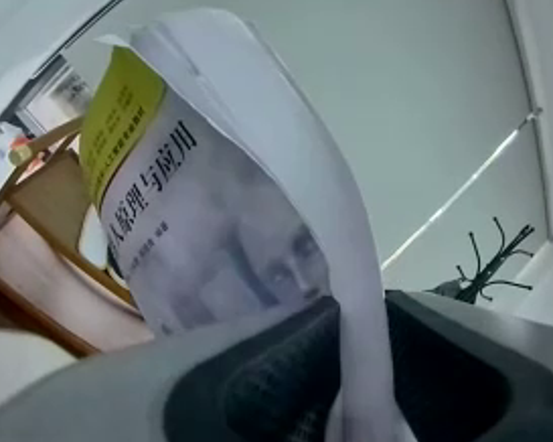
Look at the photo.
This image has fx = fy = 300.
**What's the z-distance of the surface at (355, 96) from the camera? I need it in m. Just the number.**
1.14

**depth of the surface at (400, 276)
I need it in m. Just the number.**
1.78

**Need to know the nearer one: the surface at (477, 71) or the surface at (357, 19).**
surface at (357, 19)

**Ranking the surface at (341, 74) and the surface at (464, 138) by distance from the camera, which comes out farther?**
surface at (464, 138)

**does the surface at (375, 175) exceed 2 m in distance from the camera**
Nope

**Estimate, in the real 3D scene, the distance from the surface at (477, 71) to the surface at (355, 96). I need it in m. Just the number.**
0.74

